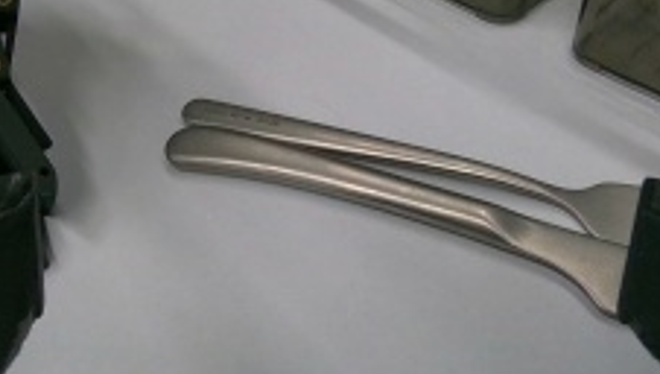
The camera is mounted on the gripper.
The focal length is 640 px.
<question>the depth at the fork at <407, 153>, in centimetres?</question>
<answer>approx. 20.2 cm</answer>
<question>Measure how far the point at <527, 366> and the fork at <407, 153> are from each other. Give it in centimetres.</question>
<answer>approx. 7.2 cm</answer>
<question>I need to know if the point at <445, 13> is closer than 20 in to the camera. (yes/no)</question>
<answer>yes</answer>
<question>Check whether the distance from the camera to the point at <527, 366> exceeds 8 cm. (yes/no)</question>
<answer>yes</answer>
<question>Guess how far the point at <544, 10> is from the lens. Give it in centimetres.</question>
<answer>approx. 24.5 cm</answer>
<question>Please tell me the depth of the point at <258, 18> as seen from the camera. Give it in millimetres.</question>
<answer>approx. 257 mm</answer>
